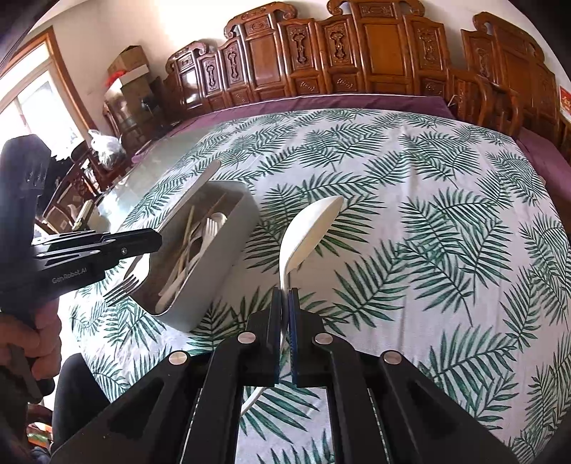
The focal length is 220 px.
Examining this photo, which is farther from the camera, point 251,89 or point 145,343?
point 251,89

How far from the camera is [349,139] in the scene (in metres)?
0.394

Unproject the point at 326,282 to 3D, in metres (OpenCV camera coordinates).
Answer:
(0.044, 0.044, 0.225)

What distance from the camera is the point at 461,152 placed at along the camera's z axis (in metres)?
0.296

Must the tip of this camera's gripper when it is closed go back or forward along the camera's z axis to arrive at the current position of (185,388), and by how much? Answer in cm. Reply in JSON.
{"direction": "back", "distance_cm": 7.3}

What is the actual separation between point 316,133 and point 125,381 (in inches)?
22.59

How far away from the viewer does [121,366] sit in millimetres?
208

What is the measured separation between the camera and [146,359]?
8.31 inches

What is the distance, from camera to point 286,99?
3.436ft

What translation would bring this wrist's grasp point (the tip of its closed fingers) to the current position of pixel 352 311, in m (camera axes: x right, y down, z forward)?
(0.065, 0.031, 0.069)

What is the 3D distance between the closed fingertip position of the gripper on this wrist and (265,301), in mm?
108

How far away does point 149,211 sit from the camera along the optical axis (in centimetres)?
43.4

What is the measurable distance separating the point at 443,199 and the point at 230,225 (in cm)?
29.0

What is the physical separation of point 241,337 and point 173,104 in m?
2.078

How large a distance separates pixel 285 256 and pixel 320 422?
0.492ft

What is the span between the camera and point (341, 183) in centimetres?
31.5

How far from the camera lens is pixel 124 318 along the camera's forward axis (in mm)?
260

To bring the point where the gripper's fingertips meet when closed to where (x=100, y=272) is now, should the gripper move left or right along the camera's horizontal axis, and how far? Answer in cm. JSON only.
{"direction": "left", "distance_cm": 11.3}

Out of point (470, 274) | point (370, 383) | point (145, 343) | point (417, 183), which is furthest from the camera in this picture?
point (417, 183)

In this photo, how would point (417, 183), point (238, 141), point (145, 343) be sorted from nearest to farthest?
1. point (145, 343)
2. point (417, 183)
3. point (238, 141)

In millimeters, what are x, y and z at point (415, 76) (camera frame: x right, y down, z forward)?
(651, -810, 708)

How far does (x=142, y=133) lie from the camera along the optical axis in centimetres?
137.1

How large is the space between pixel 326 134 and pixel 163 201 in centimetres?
38.9

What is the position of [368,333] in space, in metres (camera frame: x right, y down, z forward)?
(0.078, 0.085, 0.180)

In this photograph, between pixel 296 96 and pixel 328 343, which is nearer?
pixel 328 343

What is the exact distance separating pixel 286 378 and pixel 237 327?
3.00 inches

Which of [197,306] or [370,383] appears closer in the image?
[370,383]
